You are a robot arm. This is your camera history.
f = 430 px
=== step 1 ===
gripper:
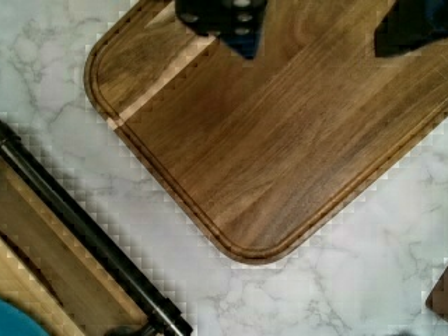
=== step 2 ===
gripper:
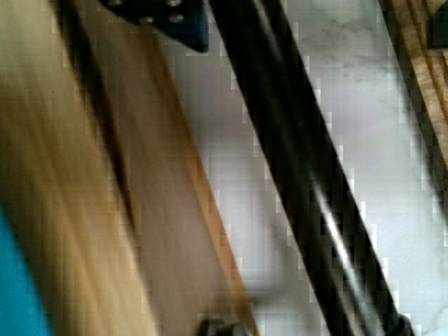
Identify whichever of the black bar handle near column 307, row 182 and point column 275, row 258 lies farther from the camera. point column 275, row 258
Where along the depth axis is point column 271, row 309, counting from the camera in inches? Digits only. 8.3
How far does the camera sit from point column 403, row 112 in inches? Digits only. 8.1
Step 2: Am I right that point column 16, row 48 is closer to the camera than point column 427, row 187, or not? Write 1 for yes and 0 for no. 1
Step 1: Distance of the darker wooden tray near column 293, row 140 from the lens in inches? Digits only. 17.6
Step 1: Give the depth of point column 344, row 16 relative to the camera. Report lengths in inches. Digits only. 17.8
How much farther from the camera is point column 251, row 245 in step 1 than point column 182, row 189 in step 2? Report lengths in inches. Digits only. 10.8
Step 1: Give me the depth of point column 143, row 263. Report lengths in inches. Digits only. 18.5
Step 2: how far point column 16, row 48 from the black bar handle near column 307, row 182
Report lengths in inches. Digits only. 3.1
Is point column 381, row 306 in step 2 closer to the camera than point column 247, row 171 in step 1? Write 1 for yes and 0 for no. 1
